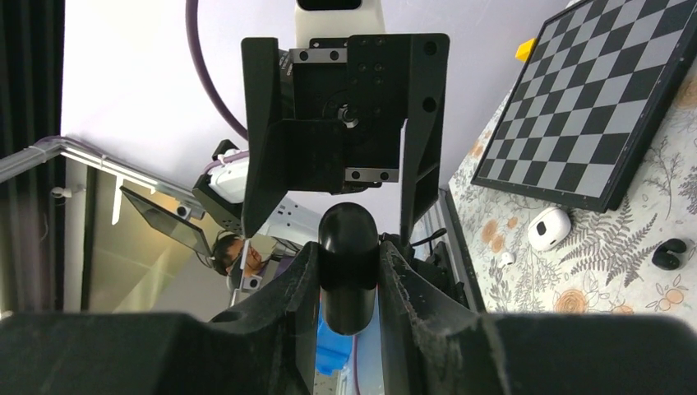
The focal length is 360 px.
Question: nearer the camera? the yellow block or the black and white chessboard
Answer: The black and white chessboard.

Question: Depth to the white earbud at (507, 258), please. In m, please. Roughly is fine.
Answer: 0.49 m.

